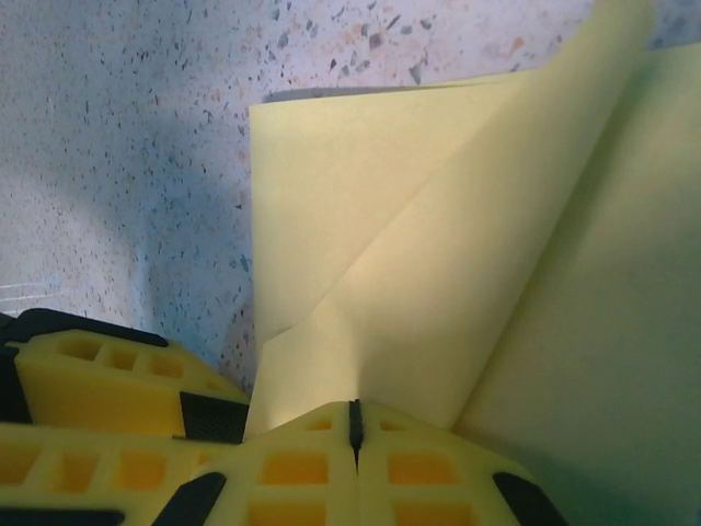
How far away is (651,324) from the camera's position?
0.191 ft

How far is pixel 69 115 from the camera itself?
0.213 meters

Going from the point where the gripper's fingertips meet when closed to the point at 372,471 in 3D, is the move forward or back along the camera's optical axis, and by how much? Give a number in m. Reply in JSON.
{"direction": "back", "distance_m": 0.030}

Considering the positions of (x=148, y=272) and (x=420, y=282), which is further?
(x=148, y=272)

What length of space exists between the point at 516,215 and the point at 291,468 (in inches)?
2.18

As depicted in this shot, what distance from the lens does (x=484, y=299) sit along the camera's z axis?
7.3cm

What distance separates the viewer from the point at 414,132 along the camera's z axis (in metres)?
0.079

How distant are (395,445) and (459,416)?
0.051ft

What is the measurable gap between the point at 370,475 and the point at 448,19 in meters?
0.075

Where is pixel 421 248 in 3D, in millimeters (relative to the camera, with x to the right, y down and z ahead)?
(13, -4, 80)

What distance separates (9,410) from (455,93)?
124mm

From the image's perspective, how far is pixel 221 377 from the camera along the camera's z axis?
0.127 m

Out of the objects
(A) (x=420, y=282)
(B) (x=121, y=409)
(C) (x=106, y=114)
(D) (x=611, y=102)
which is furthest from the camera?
(C) (x=106, y=114)

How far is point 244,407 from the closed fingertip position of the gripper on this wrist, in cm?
4.1

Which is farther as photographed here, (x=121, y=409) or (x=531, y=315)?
(x=121, y=409)

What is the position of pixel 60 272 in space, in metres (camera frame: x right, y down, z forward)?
(-0.173, 0.003, 0.252)

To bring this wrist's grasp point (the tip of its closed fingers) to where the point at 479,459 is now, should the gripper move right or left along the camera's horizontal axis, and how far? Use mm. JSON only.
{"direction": "right", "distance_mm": 18}

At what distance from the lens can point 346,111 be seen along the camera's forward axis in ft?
0.295

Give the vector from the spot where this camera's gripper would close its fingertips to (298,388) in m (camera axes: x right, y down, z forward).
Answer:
(-0.015, -0.004, 0.017)

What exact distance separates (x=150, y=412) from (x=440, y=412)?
78 mm

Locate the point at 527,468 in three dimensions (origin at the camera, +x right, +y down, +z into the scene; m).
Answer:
(0.030, 0.034, 0.072)

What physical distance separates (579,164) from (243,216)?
8.6 cm

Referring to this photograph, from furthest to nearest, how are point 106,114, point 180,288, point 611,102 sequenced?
point 106,114 > point 180,288 > point 611,102

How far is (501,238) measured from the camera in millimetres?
70

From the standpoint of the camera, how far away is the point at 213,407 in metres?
0.117

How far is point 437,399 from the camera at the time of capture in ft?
0.268

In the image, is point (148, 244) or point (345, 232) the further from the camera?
point (148, 244)
